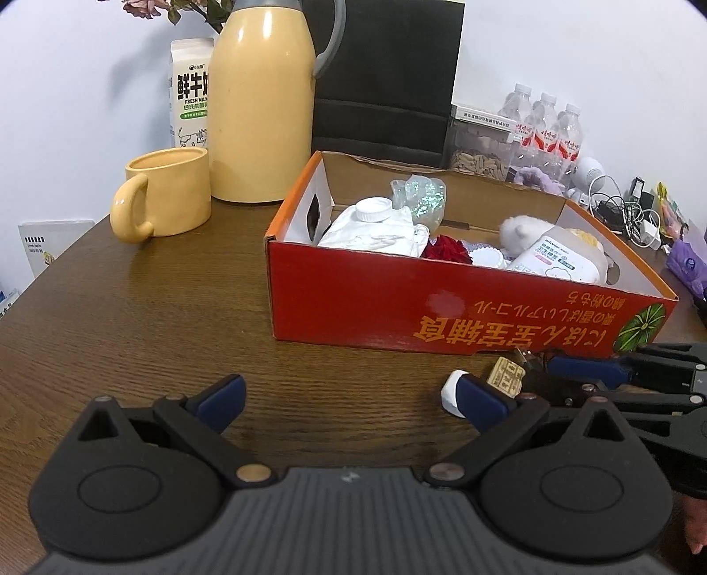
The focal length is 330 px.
**Question:** I need to know which of the point at (437, 277) and the point at (560, 257) is farther from the camera.
**Answer:** The point at (560, 257).

**Question:** How far is the point at (369, 231) from me, looking through this camera?
**Answer:** 24.6 centimetres.

**Question:** Farther one, the point at (275, 67) or the point at (141, 277)?
**Answer:** The point at (275, 67).

**Question:** Which of these is closer to the viewer: the point at (632, 276) or the point at (550, 311)?
**Answer:** The point at (550, 311).

**Question:** How distant is the point at (560, 257) from the point at (437, 277)?
**Answer:** 12.8 centimetres.

**Question:** Could you work out the distance between the point at (632, 276) and the point at (369, 231)?
**Answer:** 27.1 centimetres.

